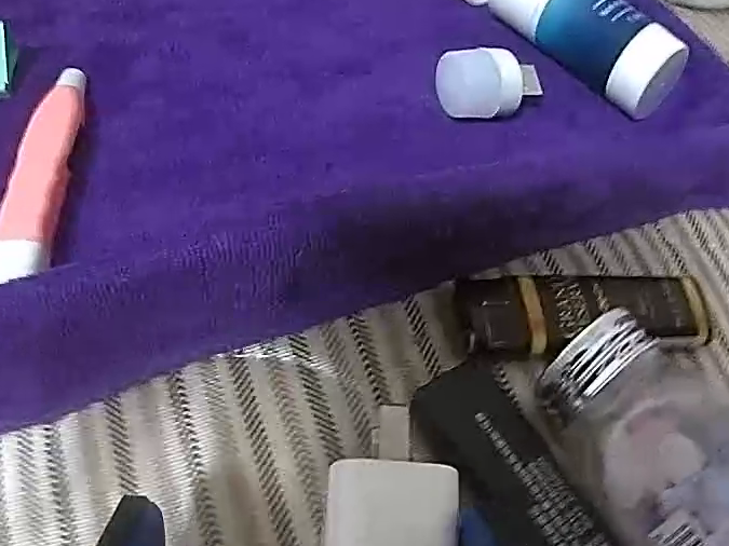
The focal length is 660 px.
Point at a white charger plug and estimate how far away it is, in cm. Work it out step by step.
Pixel: (390, 543)
Endpoints: (324, 515), (458, 515)
Span in pixels = 458 - 324 = 134 px
Actual span ≈ 2.5 cm
Depth = focal length × actual span / span in pixels = 660 × 2.5 / 134 = 12.3 cm
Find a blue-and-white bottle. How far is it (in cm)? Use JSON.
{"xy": [584, 30], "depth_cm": 20.4}
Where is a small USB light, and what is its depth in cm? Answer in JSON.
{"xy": [482, 84], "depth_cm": 19.1}
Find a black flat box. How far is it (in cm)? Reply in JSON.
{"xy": [536, 510], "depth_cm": 13.5}
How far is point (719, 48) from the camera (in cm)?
27.1
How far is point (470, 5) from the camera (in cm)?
24.4
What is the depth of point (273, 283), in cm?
14.5
